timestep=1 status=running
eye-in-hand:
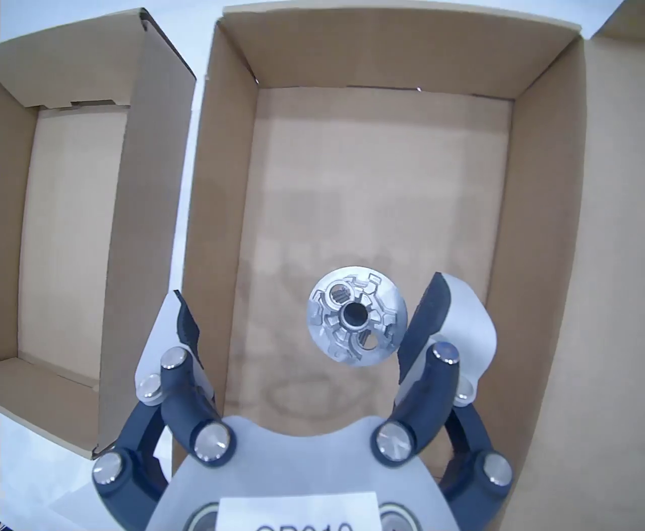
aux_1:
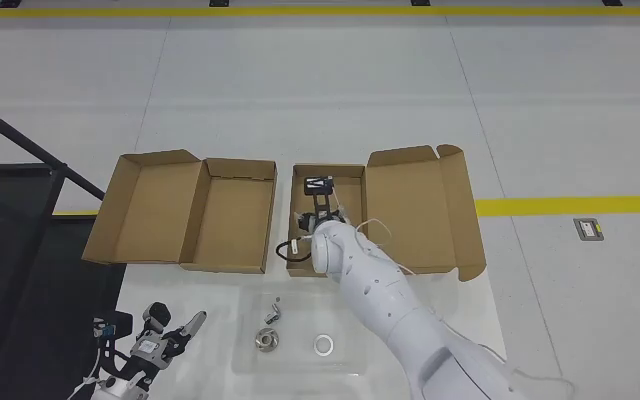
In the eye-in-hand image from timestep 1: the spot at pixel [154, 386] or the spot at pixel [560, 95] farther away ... the spot at pixel [560, 95]
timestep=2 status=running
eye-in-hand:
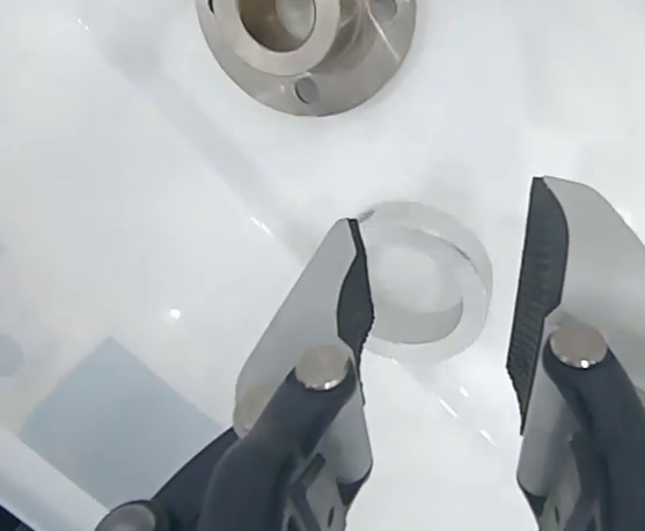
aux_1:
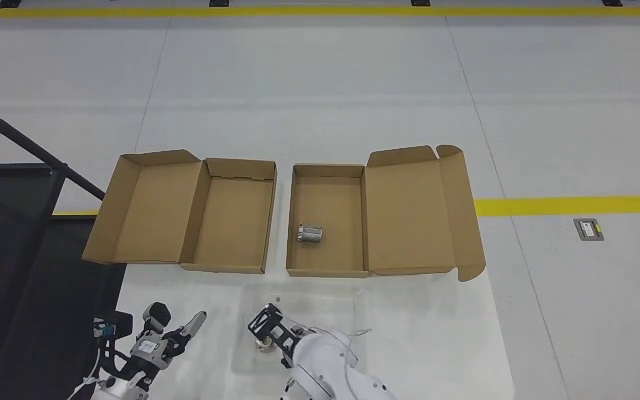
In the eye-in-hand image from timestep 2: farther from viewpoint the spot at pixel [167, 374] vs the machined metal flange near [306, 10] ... the spot at pixel [167, 374]
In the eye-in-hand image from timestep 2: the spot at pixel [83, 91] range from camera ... 18.6 cm
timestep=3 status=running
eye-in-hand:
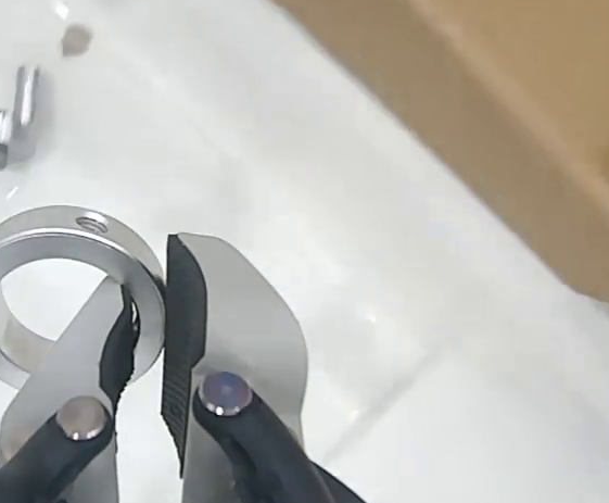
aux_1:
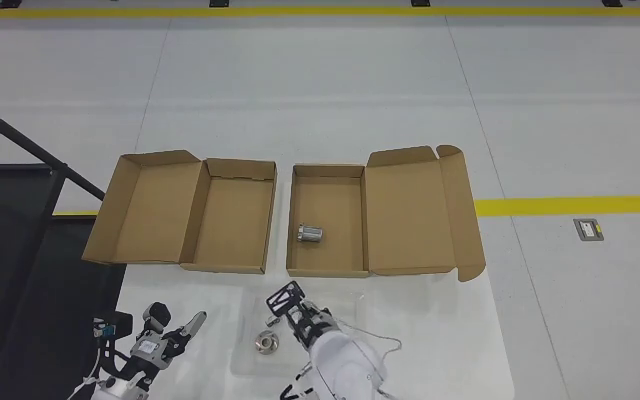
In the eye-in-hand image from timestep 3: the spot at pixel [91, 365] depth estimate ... 9.1 cm
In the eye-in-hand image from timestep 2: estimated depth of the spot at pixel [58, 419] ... 26.5 cm
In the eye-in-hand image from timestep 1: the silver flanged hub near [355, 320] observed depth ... 10.3 cm
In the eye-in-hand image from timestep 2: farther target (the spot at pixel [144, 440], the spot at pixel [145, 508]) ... the spot at pixel [144, 440]
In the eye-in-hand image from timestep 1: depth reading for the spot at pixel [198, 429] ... 6.1 cm
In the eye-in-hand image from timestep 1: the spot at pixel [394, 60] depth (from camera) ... 15.1 cm
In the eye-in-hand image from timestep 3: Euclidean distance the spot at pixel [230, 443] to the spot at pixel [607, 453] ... 27.7 cm
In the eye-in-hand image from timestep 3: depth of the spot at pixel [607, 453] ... 29.7 cm
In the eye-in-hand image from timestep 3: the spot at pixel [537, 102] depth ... 24.2 cm
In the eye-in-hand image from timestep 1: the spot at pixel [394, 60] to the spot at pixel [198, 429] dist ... 21.3 cm
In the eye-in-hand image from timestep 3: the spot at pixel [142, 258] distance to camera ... 11.3 cm
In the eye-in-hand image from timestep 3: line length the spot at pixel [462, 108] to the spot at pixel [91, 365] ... 14.4 cm
